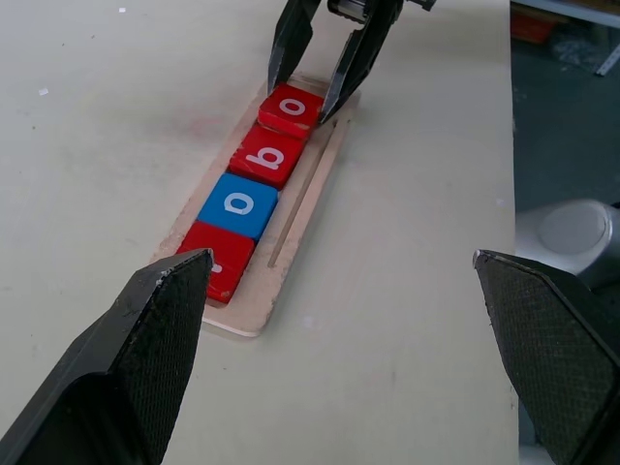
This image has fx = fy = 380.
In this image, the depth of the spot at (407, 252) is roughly 19.5 cm.
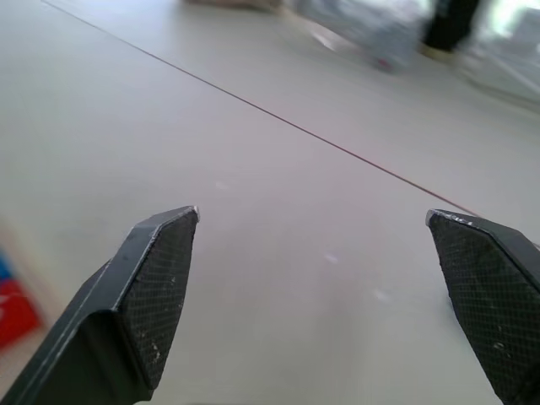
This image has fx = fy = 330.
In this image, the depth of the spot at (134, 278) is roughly 6.2 cm.
